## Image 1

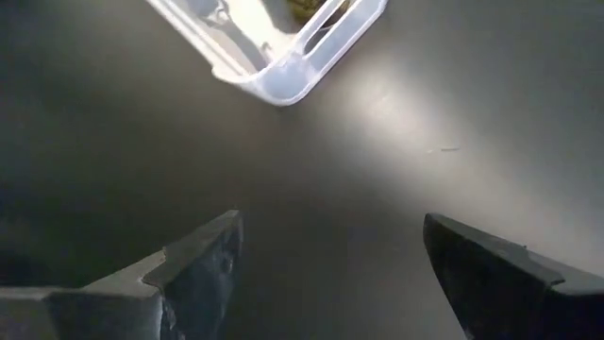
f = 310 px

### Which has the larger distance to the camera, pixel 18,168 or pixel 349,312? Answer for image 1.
pixel 18,168

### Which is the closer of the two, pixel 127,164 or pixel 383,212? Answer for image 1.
pixel 383,212

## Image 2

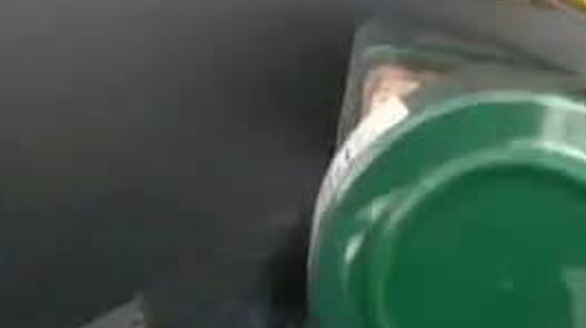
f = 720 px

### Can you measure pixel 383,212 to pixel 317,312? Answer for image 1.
8.7cm

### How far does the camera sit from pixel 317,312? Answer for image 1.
22.2cm

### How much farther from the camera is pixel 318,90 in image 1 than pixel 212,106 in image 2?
3.7cm

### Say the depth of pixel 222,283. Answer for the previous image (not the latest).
8.9cm

